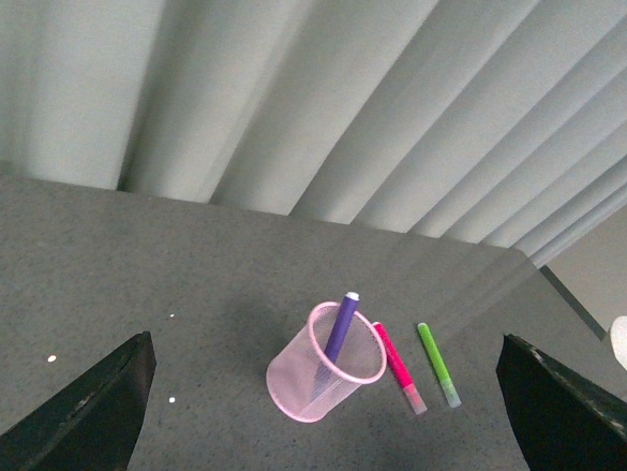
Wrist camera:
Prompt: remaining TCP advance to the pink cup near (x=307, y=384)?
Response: 21 centimetres.

